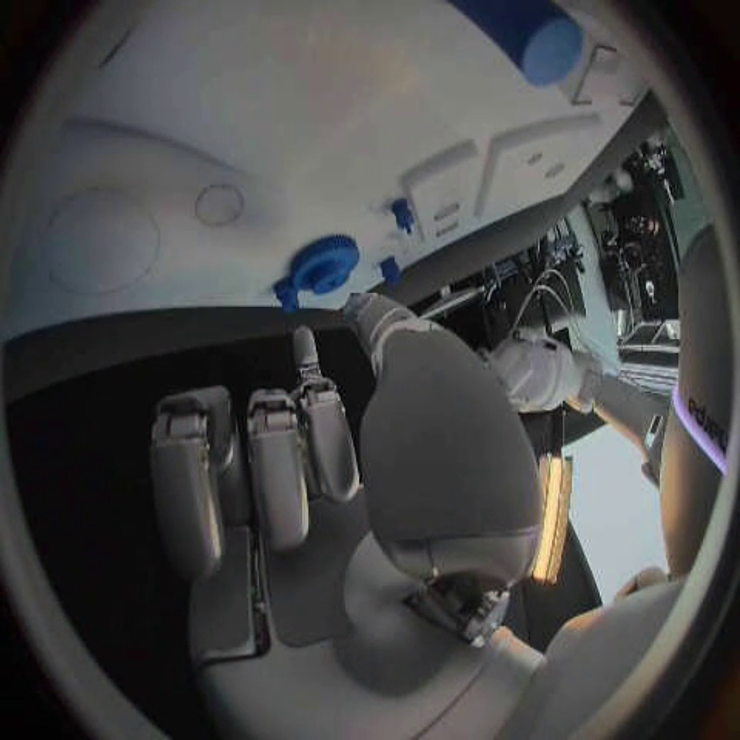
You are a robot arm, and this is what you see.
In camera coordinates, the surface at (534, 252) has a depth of 21 in.
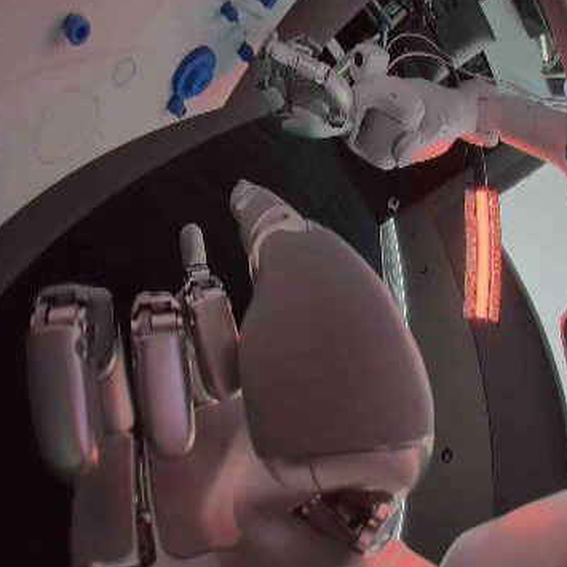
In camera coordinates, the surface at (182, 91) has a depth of 8 in.
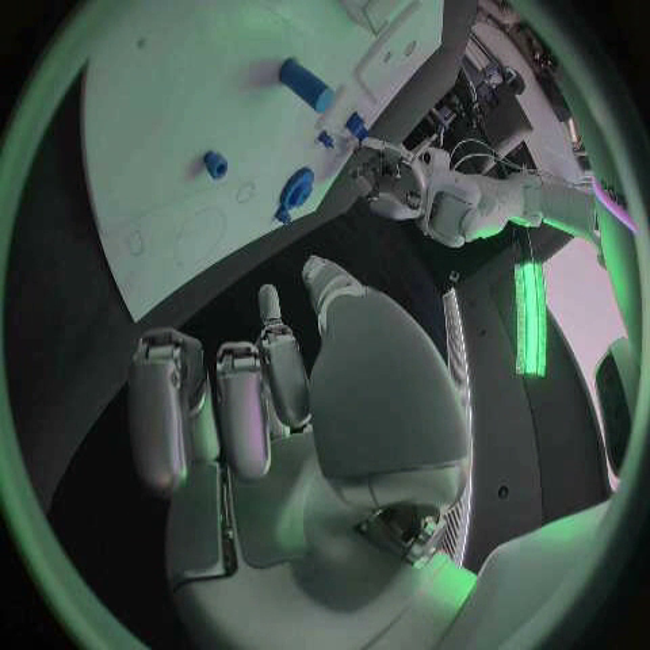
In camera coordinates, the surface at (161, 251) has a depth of 5 in.
